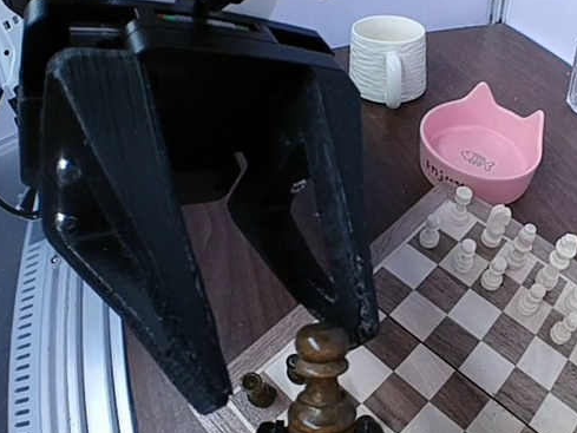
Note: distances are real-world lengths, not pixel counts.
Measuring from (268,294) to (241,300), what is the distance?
0.023 meters

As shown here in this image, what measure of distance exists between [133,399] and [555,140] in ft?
1.678

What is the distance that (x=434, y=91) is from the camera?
1.592 feet

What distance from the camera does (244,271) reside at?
0.337m

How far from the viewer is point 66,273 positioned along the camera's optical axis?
1.170 ft

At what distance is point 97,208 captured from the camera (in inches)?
4.00

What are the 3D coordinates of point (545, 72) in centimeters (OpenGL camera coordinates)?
(39.7, 22.9, -50.8)

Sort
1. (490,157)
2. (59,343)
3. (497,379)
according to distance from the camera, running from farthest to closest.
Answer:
(490,157)
(59,343)
(497,379)

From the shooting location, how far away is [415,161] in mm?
400

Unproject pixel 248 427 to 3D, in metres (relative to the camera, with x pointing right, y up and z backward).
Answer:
(-0.027, -0.132, -0.226)

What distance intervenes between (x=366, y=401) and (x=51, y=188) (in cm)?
21.2

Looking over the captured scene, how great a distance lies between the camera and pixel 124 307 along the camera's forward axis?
0.300 feet

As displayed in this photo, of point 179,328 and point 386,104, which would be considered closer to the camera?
point 179,328

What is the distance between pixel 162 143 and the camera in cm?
7.9

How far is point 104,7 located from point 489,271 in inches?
11.02

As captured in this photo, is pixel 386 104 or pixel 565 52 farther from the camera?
pixel 565 52

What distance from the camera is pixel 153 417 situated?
25.9 cm

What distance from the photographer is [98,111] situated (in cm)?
7.2

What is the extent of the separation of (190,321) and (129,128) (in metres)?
0.040

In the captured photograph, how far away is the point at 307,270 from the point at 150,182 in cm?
6.3

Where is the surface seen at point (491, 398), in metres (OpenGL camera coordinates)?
(0.127, -0.115, -0.213)

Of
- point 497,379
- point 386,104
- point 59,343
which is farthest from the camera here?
point 386,104

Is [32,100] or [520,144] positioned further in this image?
[520,144]
